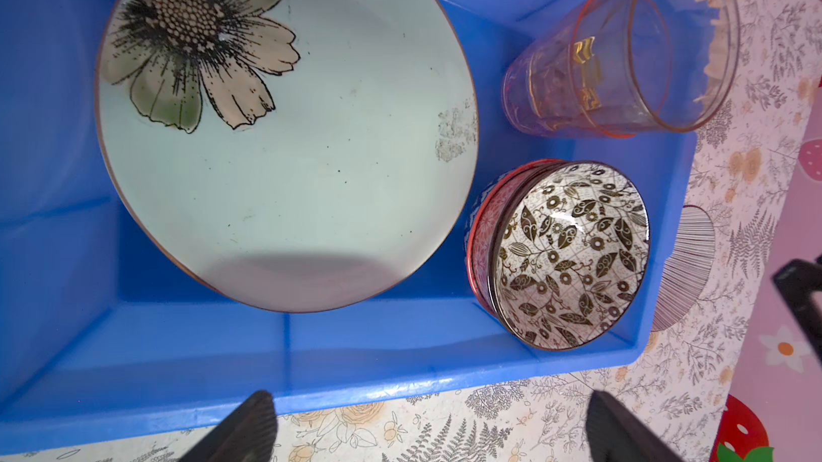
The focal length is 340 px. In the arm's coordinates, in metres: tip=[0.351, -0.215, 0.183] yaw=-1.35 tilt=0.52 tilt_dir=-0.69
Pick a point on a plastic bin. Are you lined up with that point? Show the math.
Plastic bin: at (106, 349)
Going straight down, the gripper lands at: (341, 271)
Gap right in the image ≈ -0.114 m
Gap up in the image ≈ -0.018 m
Image right, in the arm's axes = (cos(yaw), sin(yaw)) = (cos(-1.35), sin(-1.35)) = (0.219, -0.976)
Image up, in the arm's axes = (-sin(yaw), cos(yaw)) = (0.976, 0.219)
Move = gap right × image right + gap up × image up = -0.114 × (0.219, -0.976) + (-0.018) × (0.976, 0.219) = (-0.043, 0.107) m
Target = tip + move = (0.351, -0.215) + (-0.043, 0.107) = (0.308, -0.108) m
Distance to move = √((-0.043)² + 0.107²) = 0.115 m
Lined up (within 0.02 m)? 0.115 ≥ 0.02, so no
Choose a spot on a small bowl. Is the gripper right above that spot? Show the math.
Small bowl: at (569, 246)
Going straight down, the gripper lands at: (341, 271)
Gap right in the image ≈ 0.175 m
Gap up in the image ≈ 0.002 m
Image right, in the arm's axes = (cos(yaw), sin(yaw)) = (cos(-1.35), sin(-1.35)) = (0.219, -0.976)
Image up, in the arm's axes = (-sin(yaw), cos(yaw)) = (0.976, 0.219)
Move = gap right × image right + gap up × image up = 0.175 × (0.219, -0.976) + 0.002 × (0.976, 0.219) = (0.040, -0.170) m
Target = tip + move = (0.351, -0.215) + (0.040, -0.170) = (0.391, -0.385) m
Distance to move = √(0.040² + (-0.170)²) = 0.175 m
Lined up (within 0.02 m)? 0.175 ≥ 0.02, so no
